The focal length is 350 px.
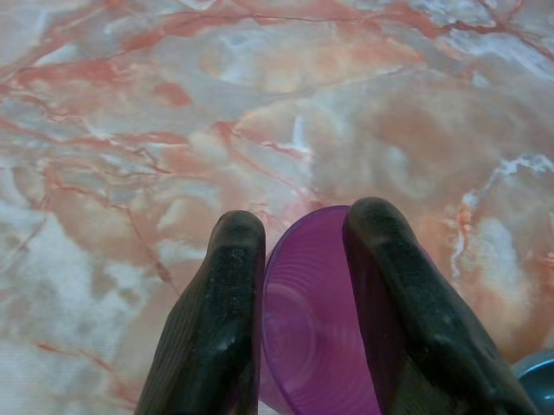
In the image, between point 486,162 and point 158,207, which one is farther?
point 486,162

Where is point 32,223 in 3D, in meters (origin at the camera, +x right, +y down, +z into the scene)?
(-0.136, 0.010, 0.188)

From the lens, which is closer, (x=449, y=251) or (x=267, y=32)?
(x=449, y=251)

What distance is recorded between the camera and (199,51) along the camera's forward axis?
0.901 feet

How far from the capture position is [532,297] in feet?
0.764

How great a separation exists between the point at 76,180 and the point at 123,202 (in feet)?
0.103

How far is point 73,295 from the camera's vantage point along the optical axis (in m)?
0.176

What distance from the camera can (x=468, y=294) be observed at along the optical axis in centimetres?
22.4

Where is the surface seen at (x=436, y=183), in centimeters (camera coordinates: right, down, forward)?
(11.8, -1.6, 26.2)

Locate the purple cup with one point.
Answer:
(307, 346)

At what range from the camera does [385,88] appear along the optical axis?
30.1cm

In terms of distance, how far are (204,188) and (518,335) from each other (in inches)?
8.65

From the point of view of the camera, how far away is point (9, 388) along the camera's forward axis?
0.154 metres

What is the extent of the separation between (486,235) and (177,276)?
21.5 cm

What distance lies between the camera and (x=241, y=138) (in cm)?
24.4

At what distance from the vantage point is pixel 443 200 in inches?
10.09

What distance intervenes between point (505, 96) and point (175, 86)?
1.005ft

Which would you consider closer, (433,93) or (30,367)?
(30,367)
